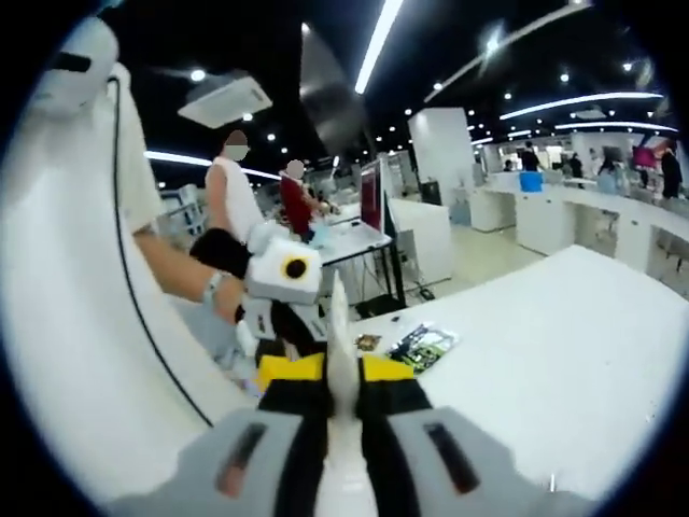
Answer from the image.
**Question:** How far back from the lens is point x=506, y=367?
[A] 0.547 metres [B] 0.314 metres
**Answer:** B

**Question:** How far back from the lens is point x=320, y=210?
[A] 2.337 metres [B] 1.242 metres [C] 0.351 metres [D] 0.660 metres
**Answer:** A

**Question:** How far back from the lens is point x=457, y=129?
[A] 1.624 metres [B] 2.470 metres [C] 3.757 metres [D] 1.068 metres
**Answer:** C

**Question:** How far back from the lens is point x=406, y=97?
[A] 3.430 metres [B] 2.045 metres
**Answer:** A

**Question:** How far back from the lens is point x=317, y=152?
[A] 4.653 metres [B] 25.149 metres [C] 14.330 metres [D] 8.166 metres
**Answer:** A

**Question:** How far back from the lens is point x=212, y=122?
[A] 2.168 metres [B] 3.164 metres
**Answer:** A

